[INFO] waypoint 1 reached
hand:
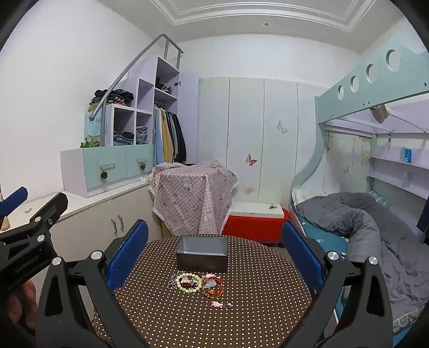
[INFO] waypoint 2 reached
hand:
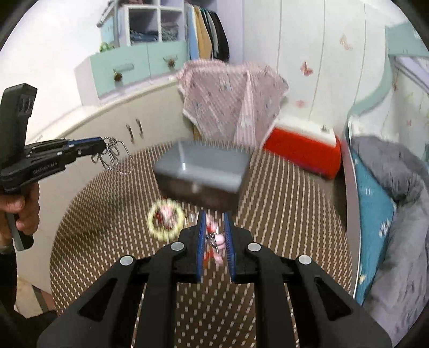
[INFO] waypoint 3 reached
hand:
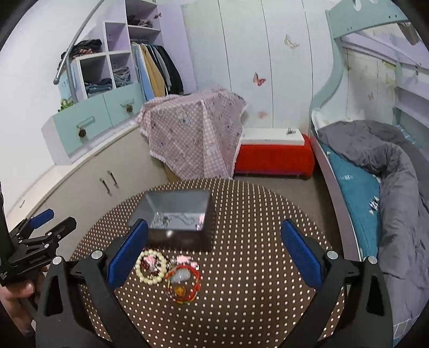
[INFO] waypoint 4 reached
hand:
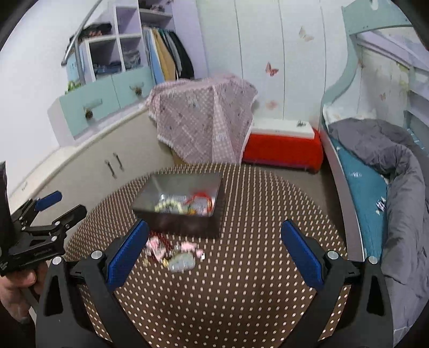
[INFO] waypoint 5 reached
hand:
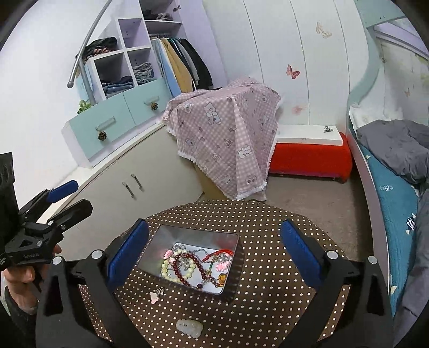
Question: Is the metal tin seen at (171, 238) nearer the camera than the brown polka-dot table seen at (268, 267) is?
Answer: no

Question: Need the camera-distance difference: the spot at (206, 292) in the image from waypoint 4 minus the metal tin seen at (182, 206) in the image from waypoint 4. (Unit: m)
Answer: -0.13 m

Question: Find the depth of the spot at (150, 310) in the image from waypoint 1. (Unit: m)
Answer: 0.26 m

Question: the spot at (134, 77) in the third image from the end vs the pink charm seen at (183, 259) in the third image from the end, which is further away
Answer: the spot at (134, 77) in the third image from the end

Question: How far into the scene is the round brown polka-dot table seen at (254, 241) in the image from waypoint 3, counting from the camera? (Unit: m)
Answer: 0.27 m

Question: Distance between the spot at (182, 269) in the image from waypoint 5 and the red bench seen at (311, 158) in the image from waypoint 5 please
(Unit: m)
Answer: 1.23 m

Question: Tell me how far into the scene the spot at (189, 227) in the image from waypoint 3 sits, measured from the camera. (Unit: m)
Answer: 0.24 m

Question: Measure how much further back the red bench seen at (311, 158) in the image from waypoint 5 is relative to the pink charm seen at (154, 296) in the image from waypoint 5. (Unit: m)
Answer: 0.91 m

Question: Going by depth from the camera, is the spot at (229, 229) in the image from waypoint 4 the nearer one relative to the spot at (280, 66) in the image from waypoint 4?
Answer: yes

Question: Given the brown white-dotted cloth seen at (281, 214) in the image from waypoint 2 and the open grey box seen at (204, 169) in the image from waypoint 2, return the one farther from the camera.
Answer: the open grey box

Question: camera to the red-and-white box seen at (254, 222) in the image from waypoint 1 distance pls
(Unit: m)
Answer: 1.54 m

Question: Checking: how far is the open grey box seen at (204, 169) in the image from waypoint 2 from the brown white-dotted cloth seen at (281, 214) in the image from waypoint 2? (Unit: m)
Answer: 0.18 m

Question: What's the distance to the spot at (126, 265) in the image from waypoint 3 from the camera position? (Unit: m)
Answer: 0.07 m

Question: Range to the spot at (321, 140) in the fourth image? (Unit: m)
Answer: 1.26 m

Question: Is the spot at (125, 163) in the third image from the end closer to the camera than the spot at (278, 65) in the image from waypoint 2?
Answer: yes

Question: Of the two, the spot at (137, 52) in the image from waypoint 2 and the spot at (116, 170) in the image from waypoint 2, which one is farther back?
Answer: the spot at (137, 52) in the image from waypoint 2

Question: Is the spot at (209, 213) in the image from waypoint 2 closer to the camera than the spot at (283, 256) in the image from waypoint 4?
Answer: no

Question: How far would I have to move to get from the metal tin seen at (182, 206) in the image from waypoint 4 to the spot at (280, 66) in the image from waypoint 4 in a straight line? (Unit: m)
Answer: 1.48 m

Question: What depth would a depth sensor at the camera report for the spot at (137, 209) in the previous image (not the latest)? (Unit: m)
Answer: 0.24 m

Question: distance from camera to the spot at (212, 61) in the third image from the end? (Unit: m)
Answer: 1.31 m

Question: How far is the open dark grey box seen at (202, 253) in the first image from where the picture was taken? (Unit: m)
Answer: 0.41 m

